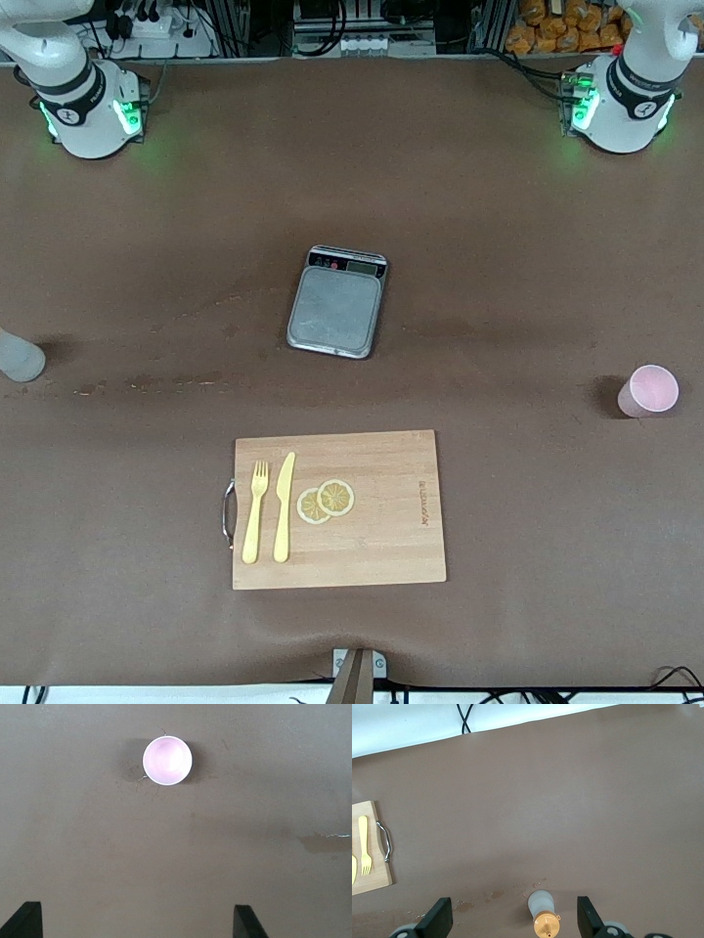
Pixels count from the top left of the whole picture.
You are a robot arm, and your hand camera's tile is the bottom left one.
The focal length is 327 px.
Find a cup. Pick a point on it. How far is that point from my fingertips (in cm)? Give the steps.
Where the fingertips would meet: at (138, 922), depth ~ 16.4 cm
Cup: at (166, 759), depth ~ 55.7 cm
Forward = object depth - fingertip depth = 55.7 - 16.4 = 39.3 cm
Right of the fingertips ~ 2.4 cm
Down from the fingertips ~ -13.1 cm
Distance = sqrt(forward**2 + right**2 + down**2) = sqrt(39.3**2 + 2.4**2 + (-13.1)**2) = 41.5 cm
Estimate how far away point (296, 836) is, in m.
0.614
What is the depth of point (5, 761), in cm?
60.0
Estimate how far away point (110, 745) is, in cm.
58.9
